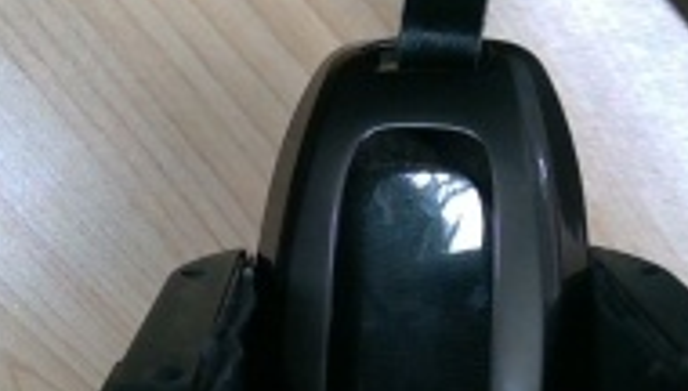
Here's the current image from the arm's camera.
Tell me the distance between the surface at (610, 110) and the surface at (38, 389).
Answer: Somewhere around 0.163 meters.
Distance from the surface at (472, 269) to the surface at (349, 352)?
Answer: Looks like 0.016 meters.
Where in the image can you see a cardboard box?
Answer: The camera can't see the cardboard box from here.
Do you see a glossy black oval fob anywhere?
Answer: yep
